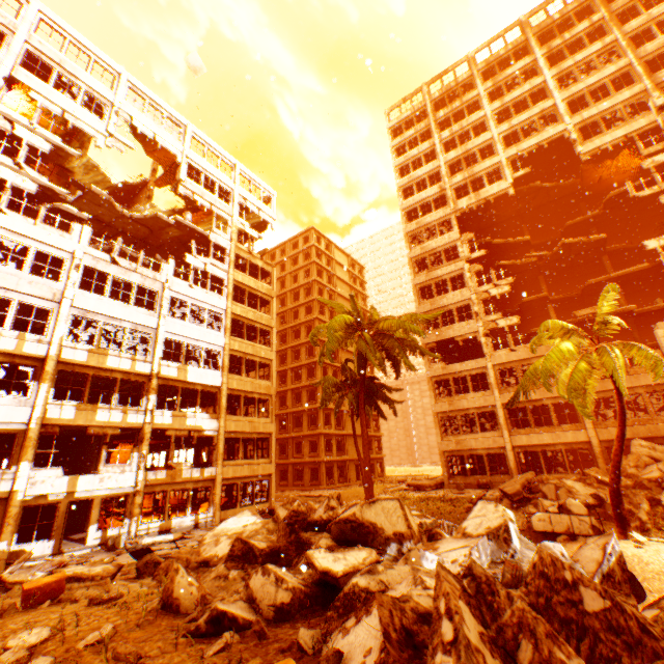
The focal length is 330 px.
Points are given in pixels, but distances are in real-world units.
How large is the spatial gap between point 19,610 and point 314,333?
1528 cm

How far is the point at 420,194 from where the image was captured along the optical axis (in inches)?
1351

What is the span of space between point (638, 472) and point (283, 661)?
2062 cm

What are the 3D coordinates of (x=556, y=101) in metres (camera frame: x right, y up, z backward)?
(19.09, 19.62, -28.22)

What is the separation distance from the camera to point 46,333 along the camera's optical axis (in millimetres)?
16391

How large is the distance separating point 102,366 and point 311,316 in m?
29.8

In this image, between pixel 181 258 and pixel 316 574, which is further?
pixel 181 258

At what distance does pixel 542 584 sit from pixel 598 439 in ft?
76.0

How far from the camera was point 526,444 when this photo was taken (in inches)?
915

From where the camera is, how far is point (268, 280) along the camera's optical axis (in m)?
53.8

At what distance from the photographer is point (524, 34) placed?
104 ft

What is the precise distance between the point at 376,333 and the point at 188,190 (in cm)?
1898

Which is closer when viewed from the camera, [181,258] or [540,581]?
[540,581]

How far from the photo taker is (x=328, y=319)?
48219mm

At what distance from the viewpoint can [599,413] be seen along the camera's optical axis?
2727 centimetres

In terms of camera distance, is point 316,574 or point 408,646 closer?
point 408,646

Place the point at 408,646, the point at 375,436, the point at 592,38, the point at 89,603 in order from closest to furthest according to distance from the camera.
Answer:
the point at 408,646
the point at 89,603
the point at 592,38
the point at 375,436

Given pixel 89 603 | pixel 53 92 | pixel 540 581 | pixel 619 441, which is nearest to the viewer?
pixel 540 581

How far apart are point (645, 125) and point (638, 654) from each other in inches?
1345

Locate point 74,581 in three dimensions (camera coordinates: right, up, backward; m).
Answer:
(-6.22, -6.02, -8.01)

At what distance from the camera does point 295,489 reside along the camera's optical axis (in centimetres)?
3997

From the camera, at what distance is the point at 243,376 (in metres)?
25.6

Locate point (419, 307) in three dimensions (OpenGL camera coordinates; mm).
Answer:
(8157, 2269, -30891)
